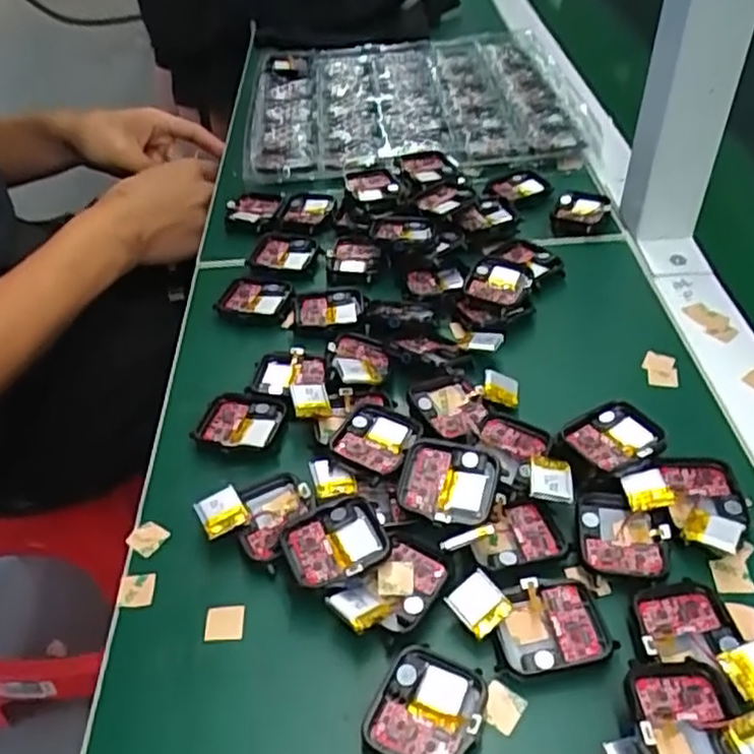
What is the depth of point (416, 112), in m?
0.643
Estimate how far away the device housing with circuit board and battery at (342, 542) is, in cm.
31.6
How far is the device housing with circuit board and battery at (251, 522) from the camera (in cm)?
33.4
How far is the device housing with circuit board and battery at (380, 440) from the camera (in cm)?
35.3
